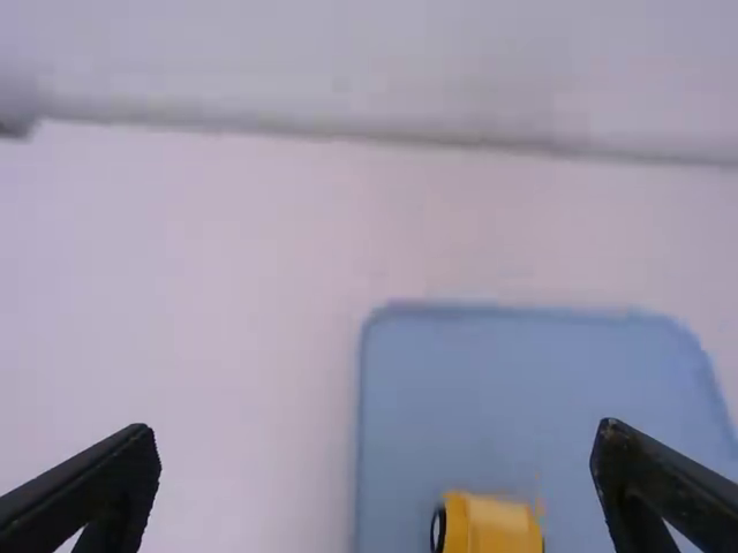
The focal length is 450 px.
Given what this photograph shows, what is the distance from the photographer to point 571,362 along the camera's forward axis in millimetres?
342

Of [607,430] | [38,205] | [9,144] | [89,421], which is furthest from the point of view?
[9,144]

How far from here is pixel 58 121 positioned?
1.402 feet

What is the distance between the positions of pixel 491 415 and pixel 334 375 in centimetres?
11.5

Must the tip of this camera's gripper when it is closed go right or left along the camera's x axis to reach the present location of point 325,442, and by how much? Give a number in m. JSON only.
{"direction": "left", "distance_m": 0.031}

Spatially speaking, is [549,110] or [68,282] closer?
[68,282]

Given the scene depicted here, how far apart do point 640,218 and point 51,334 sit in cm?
50.3

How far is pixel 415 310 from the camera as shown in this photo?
1.156ft

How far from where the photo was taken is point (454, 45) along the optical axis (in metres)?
0.372

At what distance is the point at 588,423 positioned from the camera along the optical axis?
32.1cm

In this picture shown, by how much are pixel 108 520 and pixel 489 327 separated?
30.2 cm

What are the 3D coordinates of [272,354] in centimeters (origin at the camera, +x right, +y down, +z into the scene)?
(-7.2, 5.3, 33.2)

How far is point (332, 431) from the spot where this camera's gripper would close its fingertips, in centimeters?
22.6

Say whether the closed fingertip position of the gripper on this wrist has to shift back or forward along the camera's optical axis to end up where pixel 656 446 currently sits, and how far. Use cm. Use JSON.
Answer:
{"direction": "back", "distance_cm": 1.8}

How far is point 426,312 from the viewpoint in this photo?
351mm

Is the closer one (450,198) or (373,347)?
(373,347)

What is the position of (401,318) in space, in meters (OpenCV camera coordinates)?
(0.024, 0.028, 0.348)

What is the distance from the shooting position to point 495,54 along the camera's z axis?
14.88 inches

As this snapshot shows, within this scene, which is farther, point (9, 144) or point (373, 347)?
point (9, 144)

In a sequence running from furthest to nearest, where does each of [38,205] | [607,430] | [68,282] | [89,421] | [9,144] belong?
1. [9,144]
2. [38,205]
3. [68,282]
4. [89,421]
5. [607,430]

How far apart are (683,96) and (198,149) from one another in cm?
44.7

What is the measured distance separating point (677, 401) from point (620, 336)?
5.9 cm

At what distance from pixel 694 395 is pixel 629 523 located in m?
0.322

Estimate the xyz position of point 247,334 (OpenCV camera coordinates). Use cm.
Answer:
(-9.2, 3.9, 33.8)

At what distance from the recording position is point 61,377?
1.026 feet

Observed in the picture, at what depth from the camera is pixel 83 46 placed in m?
0.383

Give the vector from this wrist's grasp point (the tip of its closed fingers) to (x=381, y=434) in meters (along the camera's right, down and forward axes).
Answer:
(0.007, 0.069, 0.213)
